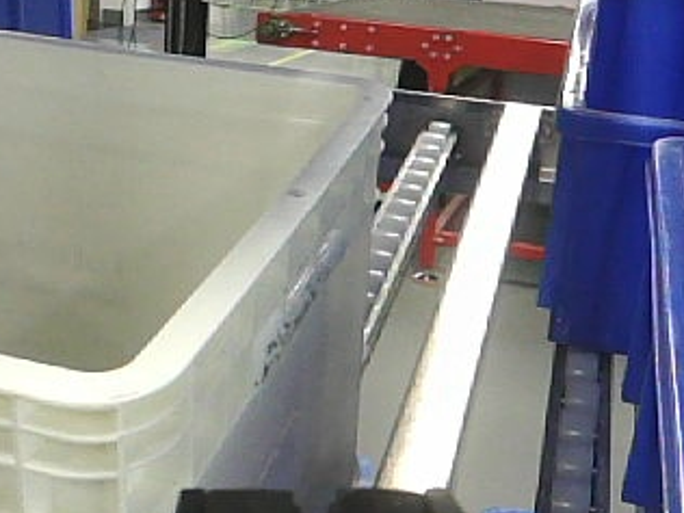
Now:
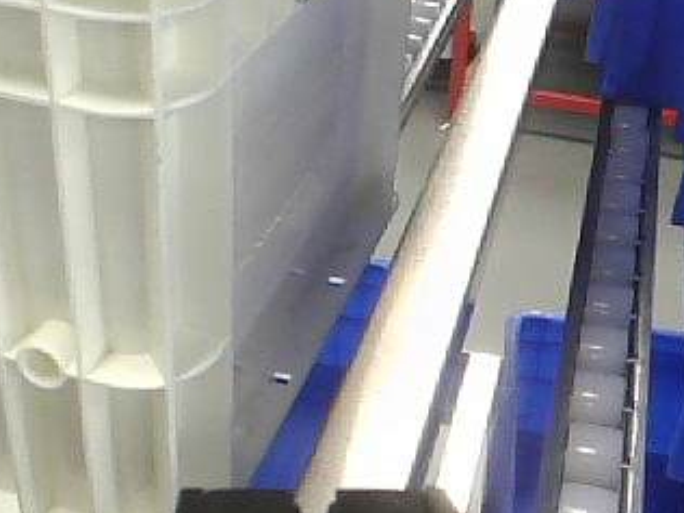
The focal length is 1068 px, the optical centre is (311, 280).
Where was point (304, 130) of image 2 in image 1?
[264, 472]
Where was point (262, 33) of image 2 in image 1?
[223, 432]
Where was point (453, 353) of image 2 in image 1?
out of view
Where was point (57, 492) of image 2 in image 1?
out of view
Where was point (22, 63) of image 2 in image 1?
out of view
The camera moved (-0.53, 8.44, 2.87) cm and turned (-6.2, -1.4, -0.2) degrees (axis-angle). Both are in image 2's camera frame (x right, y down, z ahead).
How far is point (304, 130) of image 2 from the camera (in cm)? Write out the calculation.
Same point in image 1: (264, 472)
Lens distortion: small
Corrected for the turn = (264, 472) rotated by (6.2, 1.4, 0.2) degrees = (290, 354)
Parallax in y = 354 − 130 = 224 px
Pixels from centre = 354 − 280 = 74 px
Depth = (focal length × move down − pixels from centre × move ahead) ÷ parallax = (1068 × 8.44 − 74 × 2.87) ÷ 224 = (9013.92 − 212.38) ÷ 224 = 8801.54 ÷ 224 = 39.3 cm
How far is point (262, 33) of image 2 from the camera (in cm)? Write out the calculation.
Same point in image 1: (223, 432)
Lens distortion: small
Corrected for the turn = (223, 432) rotated by (6.2, 1.4, 0.2) degrees = (250, 315)
Parallax in y = 315 − 33 = 282 px
Pixels from centre = 315 − 280 = 35 px
Depth = (focal length × move down − pixels from centre × move ahead) ÷ parallax = (1068 × 8.44 − 35 × 2.87) ÷ 282 = (9013.92 − 100.45) ÷ 282 = 8913.47 ÷ 282 = 31.6 cm
